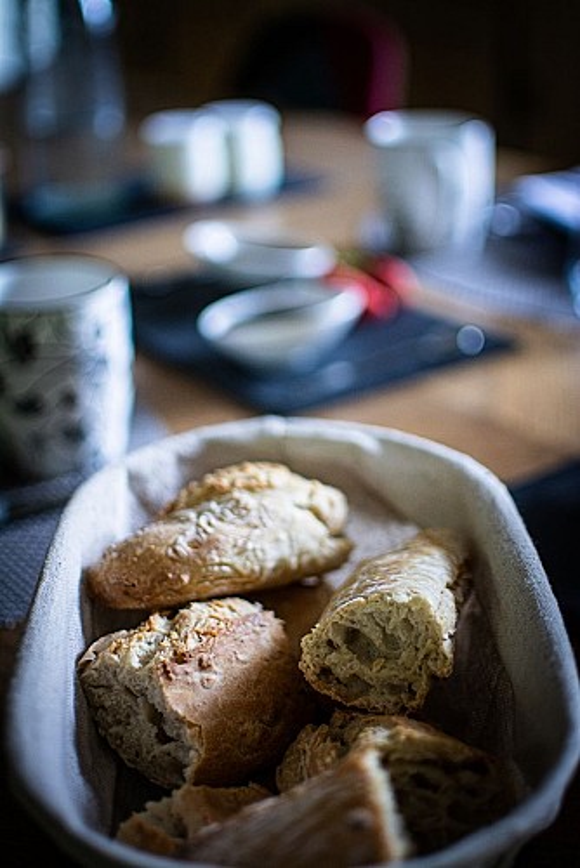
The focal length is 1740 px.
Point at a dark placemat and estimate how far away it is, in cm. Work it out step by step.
Pixel: (313, 386)
Edges: (136, 334), (507, 348)
Apparent span = √((507 − 136)² + (348 − 334)²) = 371 px
Real span ≈ 23.3 cm
Depth = focal length × real span / apparent span = 1740 × 23.3 / 371 = 109.3 cm
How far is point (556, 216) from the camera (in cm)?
124.0
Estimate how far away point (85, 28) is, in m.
1.454
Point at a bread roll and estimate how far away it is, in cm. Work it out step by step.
Pixel: (226, 539)
Edges: (87, 580), (344, 504)
Apparent span = √((344 − 87)² + (580 − 504)²) = 268 px
Real span ≈ 12.4 cm
Depth = focal length × real span / apparent span = 1740 × 12.4 / 268 = 80.5 cm
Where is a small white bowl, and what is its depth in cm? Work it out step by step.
Pixel: (282, 323)
Edges: (200, 334), (362, 311)
Apparent span = √((362 − 200)² + (334 − 311)²) = 164 px
Real span ≈ 10.1 cm
Depth = focal length × real span / apparent span = 1740 × 10.1 / 164 = 107.2 cm
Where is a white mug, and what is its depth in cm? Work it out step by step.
Pixel: (433, 177)
Edges: (417, 110), (448, 247)
Apparent span = √((448 − 417)² + (247 − 110)²) = 140 px
Real span ≈ 10.1 cm
Depth = focal length × real span / apparent span = 1740 × 10.1 / 140 = 125.5 cm
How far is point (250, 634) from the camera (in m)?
0.766
